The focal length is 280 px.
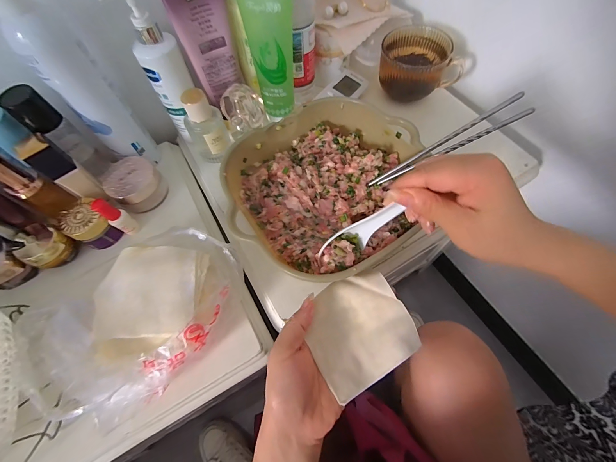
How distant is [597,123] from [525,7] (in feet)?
0.646

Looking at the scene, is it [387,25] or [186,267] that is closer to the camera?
[186,267]

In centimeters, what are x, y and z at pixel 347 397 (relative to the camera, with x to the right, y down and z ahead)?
(3.3, 13.9, 23.5)

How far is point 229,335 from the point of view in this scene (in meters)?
0.314

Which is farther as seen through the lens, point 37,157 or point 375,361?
point 37,157

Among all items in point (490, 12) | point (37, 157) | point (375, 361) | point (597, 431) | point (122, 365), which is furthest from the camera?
point (490, 12)

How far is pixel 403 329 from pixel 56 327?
336 mm

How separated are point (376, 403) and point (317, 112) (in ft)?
1.342

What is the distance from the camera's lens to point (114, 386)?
0.851ft

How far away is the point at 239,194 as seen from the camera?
1.174ft

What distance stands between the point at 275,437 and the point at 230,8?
46.4 centimetres

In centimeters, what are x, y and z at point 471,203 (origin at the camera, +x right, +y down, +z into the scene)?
(11.9, -2.0, 20.4)

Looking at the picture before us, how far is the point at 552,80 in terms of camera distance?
1.329 feet

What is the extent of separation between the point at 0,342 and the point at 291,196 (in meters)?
0.324

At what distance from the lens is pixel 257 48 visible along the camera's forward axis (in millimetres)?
363

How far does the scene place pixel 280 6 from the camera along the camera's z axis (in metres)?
0.325

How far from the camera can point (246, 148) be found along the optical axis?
36.5cm

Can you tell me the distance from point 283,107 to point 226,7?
136 mm

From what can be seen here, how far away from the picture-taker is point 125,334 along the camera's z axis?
27.6 cm

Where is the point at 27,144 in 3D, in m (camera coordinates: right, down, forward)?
(-0.319, -0.098, 0.319)

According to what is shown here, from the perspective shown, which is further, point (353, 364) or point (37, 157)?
point (37, 157)

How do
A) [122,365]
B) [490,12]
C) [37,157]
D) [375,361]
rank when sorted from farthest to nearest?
[490,12], [37,157], [122,365], [375,361]

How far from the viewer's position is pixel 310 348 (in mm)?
251
